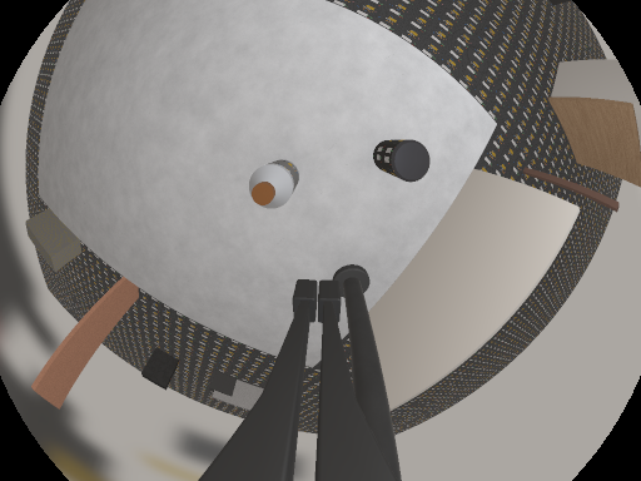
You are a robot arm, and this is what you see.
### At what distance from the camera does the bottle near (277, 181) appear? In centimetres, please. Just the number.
29.0

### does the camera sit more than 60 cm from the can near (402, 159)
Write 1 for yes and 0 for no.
0

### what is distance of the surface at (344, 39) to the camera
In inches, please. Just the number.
11.5

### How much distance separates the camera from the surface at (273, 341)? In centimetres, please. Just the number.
62.7

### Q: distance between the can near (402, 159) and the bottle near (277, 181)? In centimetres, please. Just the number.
18.5

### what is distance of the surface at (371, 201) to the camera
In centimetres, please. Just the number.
44.0

